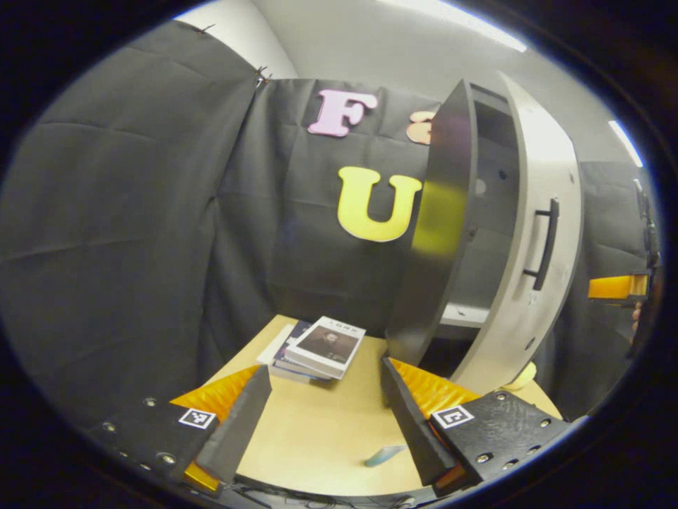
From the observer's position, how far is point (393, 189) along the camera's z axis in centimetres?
89.0

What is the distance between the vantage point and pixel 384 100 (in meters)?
0.871

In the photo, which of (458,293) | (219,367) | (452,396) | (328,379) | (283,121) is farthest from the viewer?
(219,367)

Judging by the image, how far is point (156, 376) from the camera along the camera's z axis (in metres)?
0.552

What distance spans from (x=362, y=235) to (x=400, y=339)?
483 mm

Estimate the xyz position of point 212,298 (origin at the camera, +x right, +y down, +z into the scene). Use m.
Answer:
(-0.584, 0.232, 0.907)

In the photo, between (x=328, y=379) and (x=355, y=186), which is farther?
(x=355, y=186)

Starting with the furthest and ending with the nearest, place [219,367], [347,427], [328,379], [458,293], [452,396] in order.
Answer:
[219,367] → [458,293] → [328,379] → [347,427] → [452,396]

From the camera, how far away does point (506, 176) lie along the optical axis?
2.043 ft

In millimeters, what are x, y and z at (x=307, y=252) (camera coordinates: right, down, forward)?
(-128, -8, 914)

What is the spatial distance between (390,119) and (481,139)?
467 mm

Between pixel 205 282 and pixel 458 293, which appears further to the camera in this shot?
pixel 205 282

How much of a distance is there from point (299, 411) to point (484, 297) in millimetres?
735

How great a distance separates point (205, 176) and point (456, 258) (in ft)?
3.014

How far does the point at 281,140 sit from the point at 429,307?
94.8 cm

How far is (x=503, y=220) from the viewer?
64.5 cm

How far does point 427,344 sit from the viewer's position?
0.420m

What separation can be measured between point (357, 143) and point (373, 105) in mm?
291

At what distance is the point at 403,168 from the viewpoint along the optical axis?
0.887 meters

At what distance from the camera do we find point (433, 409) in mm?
78

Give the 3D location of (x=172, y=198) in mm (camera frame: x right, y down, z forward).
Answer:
(-599, -238, 633)

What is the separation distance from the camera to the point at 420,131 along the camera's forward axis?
34.63 inches

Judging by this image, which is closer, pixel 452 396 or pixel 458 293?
pixel 452 396
